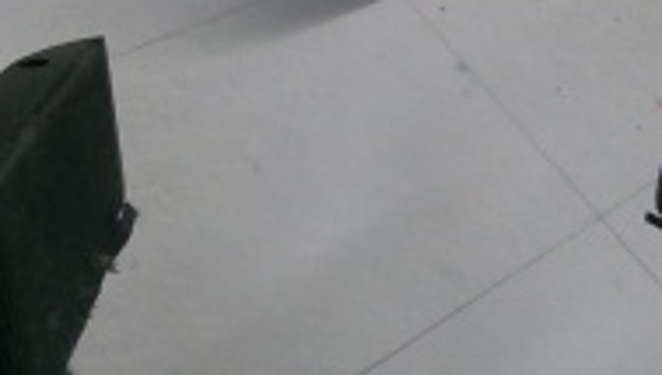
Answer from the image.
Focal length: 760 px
Measured from the camera, the point at [355, 275] is sixteen centimetres away.
The segment joining the point at [327, 345] and the point at [660, 22] has a length of thirteen centimetres.
The range from the camera to the point at [327, 131] is eighteen centimetres.
The image puts the point at [331, 229] at a depth of sixteen centimetres.
